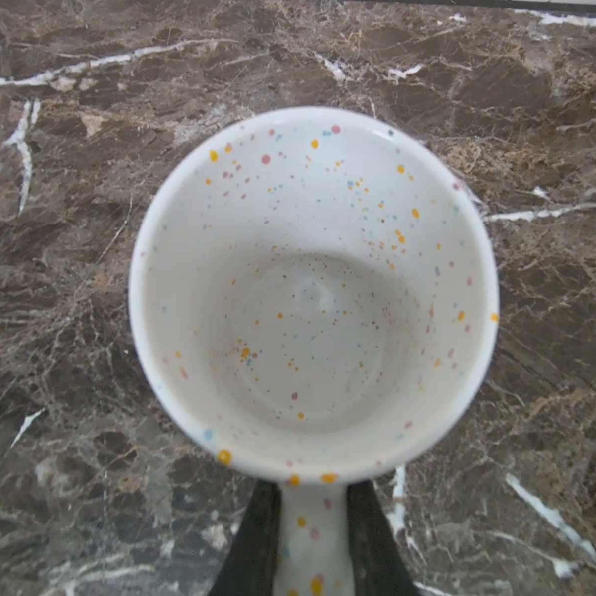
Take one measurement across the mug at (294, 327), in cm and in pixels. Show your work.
Real size: about 8.8 cm
Edges: (215, 457), (411, 138)
Size in the image = sqrt((411 - 215)^2 + (457 - 138)^2) = 374 px
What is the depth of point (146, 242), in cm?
8.0
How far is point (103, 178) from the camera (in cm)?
18.9
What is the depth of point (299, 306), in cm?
13.4
